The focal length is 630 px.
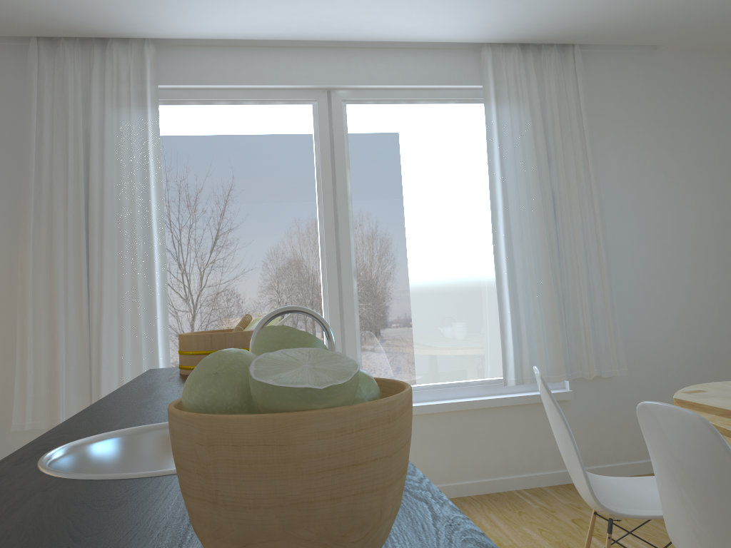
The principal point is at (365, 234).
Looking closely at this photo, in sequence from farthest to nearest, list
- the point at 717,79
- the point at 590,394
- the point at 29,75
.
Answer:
1. the point at 717,79
2. the point at 590,394
3. the point at 29,75

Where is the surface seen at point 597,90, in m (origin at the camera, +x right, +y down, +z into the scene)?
(1.52, -0.94, 4.12)

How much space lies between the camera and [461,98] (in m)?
4.02

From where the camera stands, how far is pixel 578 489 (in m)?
2.05

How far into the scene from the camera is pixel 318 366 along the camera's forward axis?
0.49 meters

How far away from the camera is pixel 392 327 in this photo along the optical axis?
3800mm

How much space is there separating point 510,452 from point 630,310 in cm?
118

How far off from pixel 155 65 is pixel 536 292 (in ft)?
8.47

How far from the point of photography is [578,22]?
3697 mm

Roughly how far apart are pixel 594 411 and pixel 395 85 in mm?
2339

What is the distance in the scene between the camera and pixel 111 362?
3.30m

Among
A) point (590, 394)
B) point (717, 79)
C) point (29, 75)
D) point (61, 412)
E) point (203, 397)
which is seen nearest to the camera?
point (203, 397)

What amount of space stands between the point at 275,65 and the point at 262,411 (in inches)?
138

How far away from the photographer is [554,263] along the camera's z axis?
12.5ft

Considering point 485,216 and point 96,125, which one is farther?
point 485,216

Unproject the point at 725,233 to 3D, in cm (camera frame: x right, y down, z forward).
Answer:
(238, 0, 417)

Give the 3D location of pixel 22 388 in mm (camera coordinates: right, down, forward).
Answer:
(-1763, 794, 3247)

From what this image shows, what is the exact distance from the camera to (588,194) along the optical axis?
3.96m

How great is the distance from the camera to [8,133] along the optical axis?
11.3 feet

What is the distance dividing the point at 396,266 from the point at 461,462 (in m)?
1.21

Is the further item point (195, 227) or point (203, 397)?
point (195, 227)

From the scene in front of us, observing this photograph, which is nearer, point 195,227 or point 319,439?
point 319,439

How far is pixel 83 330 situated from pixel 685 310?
361cm
